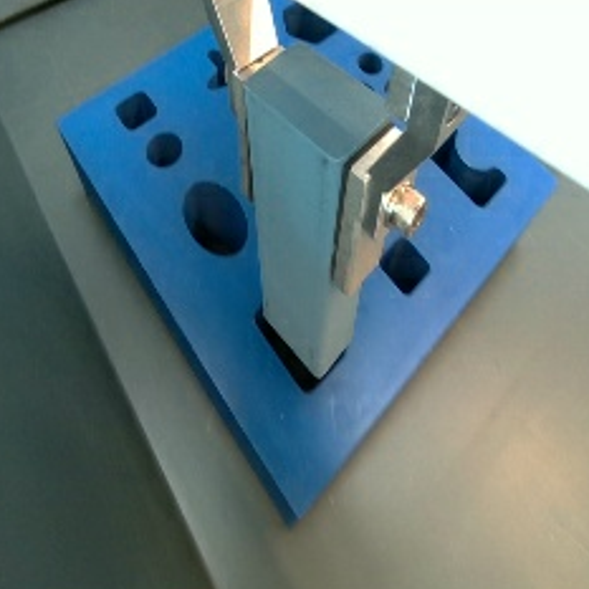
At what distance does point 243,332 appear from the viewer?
0.658ft

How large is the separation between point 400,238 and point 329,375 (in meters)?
0.079

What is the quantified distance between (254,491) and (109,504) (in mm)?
81

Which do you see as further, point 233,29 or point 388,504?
point 388,504

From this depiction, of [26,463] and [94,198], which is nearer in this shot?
[26,463]

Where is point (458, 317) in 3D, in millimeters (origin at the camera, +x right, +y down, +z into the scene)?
(112, 12, 273)

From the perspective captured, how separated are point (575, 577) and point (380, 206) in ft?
0.706

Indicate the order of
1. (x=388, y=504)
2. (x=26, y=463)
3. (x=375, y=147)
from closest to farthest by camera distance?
(x=375, y=147), (x=26, y=463), (x=388, y=504)

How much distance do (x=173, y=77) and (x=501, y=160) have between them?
0.729 feet

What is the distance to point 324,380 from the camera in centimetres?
19.5

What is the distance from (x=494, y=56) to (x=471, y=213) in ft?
0.610

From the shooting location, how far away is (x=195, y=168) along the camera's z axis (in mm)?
238

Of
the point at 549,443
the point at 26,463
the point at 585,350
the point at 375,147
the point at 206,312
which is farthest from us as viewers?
the point at 585,350

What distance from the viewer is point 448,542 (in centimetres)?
21.9

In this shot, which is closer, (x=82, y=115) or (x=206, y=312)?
(x=206, y=312)

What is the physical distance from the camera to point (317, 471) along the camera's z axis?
0.585 ft

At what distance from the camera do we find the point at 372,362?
20.1cm

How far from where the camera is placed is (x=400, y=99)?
0.102 metres

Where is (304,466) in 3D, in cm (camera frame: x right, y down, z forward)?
(0.5, 5.8, 17.9)

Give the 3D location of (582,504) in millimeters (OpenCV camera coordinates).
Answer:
(168, 92, 233)

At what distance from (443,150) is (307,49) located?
18.5 cm

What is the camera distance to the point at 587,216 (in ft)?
1.043

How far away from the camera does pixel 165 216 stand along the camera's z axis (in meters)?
0.223
